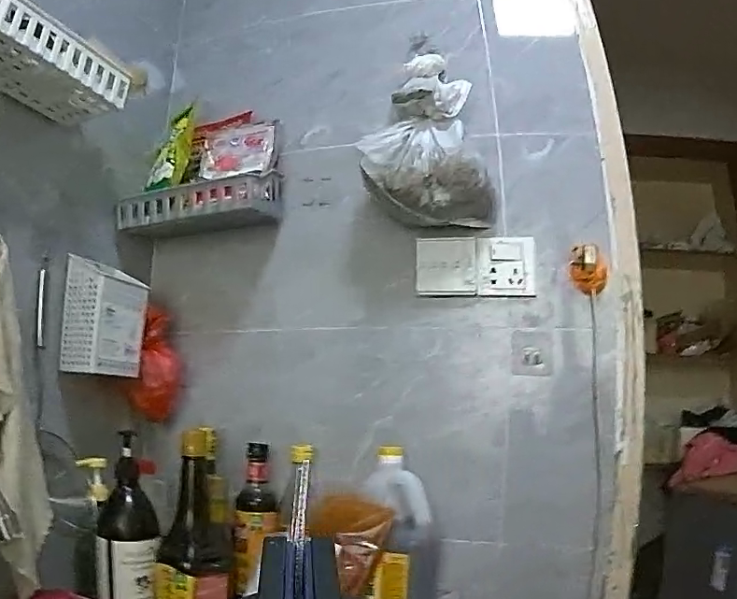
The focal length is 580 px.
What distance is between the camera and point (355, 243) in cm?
86.2

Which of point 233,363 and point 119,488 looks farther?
point 233,363

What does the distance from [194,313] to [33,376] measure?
0.305 m

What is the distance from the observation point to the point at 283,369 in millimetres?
850

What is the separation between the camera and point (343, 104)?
0.915 m

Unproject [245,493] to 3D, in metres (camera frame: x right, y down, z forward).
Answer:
(-0.174, 0.274, 0.767)

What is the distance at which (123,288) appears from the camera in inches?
30.00

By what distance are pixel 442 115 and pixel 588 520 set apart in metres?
0.594

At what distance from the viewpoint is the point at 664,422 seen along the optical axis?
186.6 cm

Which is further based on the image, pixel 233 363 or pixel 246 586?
pixel 233 363

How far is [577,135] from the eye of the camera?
2.673 feet

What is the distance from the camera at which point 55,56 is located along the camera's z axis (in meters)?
0.572

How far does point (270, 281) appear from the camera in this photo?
885 millimetres

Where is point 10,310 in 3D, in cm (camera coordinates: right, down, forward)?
(-41.9, -0.2, 58.6)

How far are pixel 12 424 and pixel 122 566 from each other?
0.233m

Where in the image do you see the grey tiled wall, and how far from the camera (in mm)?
(334, 58), 938 mm

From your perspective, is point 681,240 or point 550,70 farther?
point 681,240

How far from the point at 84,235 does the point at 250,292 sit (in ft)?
0.904
